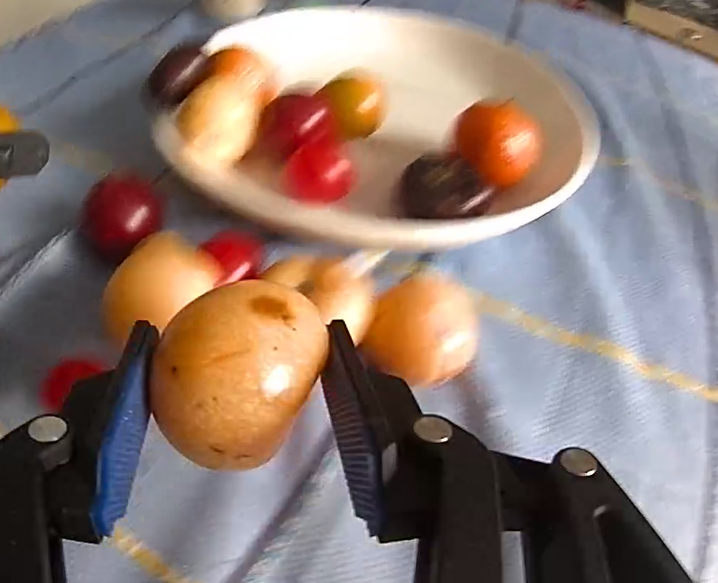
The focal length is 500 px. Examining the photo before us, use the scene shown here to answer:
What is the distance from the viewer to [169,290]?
156 millimetres

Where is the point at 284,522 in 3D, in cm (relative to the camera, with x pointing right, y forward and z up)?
(-2.0, 15.0, -7.6)

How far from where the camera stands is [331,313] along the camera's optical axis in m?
0.17

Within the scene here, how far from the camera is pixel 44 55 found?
371mm

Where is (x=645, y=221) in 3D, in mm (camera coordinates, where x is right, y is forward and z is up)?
(175, 265, 33)

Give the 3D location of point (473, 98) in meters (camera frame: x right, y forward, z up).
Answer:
(0.085, 0.326, 0.130)

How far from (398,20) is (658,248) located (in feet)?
0.83

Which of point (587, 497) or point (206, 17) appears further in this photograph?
point (206, 17)

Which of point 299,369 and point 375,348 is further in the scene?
point 375,348

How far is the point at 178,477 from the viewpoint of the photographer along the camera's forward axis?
0.15 meters

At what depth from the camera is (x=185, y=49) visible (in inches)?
8.65

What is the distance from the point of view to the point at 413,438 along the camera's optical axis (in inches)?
3.25

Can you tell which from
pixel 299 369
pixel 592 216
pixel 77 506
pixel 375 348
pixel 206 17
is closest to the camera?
pixel 77 506

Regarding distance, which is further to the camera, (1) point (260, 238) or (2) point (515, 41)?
(2) point (515, 41)

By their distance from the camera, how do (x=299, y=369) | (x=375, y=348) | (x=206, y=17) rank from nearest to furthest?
(x=299, y=369) → (x=375, y=348) → (x=206, y=17)

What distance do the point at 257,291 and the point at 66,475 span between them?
6.1 centimetres

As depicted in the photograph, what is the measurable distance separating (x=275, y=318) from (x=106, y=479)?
0.05 metres

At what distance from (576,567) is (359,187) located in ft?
0.70

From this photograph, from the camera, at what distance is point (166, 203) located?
0.24 m

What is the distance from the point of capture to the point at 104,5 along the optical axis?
18.39 inches

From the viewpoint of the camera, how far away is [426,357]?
6.85 inches

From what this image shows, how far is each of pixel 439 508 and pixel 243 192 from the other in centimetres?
16.3

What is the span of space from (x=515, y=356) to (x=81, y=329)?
180 mm
